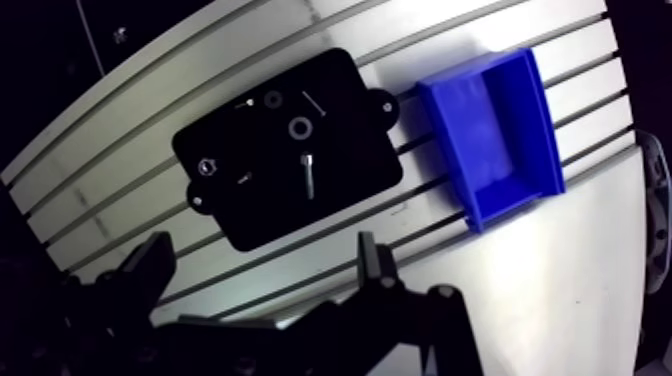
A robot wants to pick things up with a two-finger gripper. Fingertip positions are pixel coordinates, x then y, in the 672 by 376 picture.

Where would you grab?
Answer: [[513, 139], [560, 128]]

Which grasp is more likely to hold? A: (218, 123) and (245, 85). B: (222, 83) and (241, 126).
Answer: B

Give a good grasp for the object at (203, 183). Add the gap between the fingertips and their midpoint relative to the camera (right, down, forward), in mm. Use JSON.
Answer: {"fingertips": [[237, 83], [255, 115]], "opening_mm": 36, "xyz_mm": [-84, -97, 362]}

